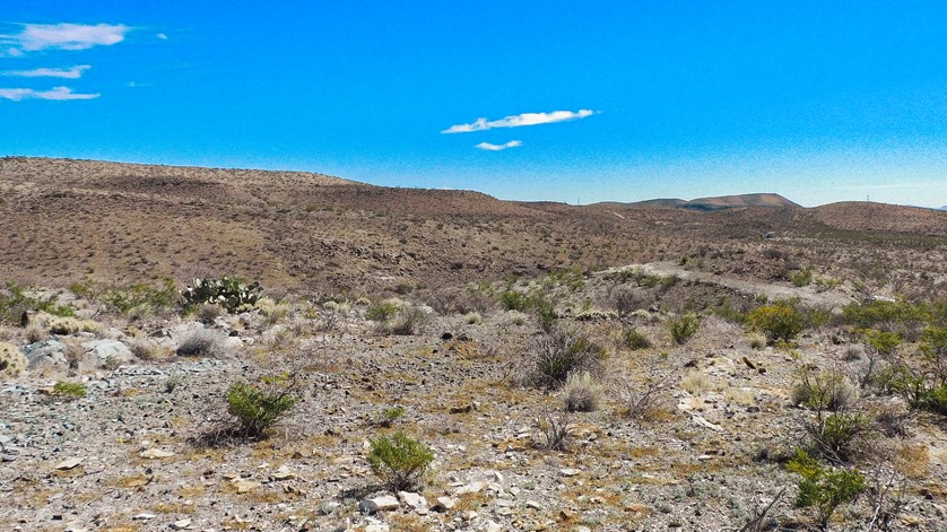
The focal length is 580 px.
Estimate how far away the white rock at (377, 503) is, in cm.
533.6
